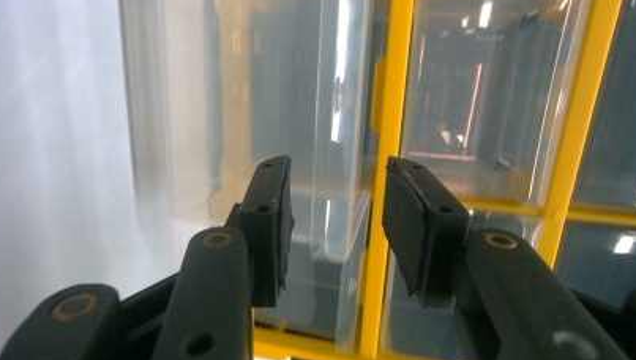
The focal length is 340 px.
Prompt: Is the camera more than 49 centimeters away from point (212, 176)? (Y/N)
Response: N

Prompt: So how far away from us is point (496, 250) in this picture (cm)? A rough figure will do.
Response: Estimated at 7 centimeters.

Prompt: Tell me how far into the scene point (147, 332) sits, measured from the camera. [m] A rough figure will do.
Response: The depth is 0.06 meters.

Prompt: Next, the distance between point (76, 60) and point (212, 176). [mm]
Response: About 114 millimeters, straight-line.

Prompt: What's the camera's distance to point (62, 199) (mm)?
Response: Approximately 123 millimeters.

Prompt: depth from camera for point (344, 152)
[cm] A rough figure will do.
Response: 20 centimeters.

